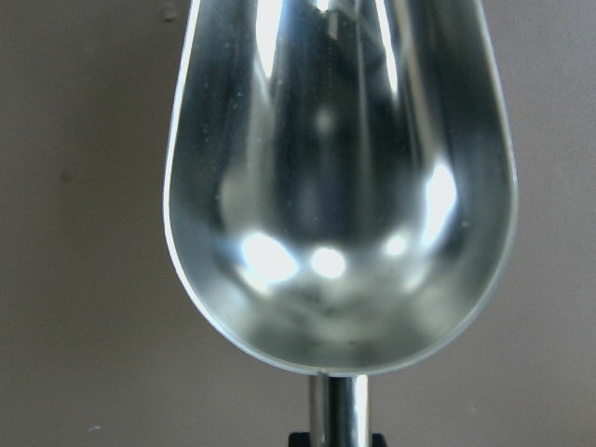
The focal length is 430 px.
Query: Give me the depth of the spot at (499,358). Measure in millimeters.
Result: Around 215 mm.
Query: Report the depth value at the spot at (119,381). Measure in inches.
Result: Maybe 8.2 in.
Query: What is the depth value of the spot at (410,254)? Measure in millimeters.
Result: Maybe 146 mm.
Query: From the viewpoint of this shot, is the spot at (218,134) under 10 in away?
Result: yes
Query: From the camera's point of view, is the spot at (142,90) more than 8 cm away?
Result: yes
